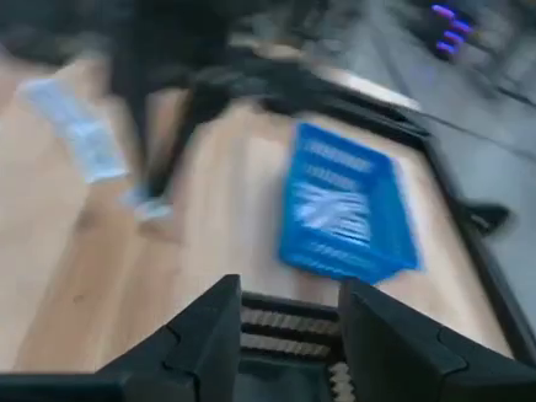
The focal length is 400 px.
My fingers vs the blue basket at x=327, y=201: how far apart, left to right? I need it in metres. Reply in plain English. To line the gripper up with the blue basket at x=327, y=201, it needs to move 0.066 m to the right.
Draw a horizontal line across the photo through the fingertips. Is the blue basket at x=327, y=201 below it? No.
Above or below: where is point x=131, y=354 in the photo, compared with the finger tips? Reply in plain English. Point x=131, y=354 appears below the finger tips in the photo.
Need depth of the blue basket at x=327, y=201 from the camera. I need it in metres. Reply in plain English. From the lens, the blue basket at x=327, y=201 is about 0.413 m away.
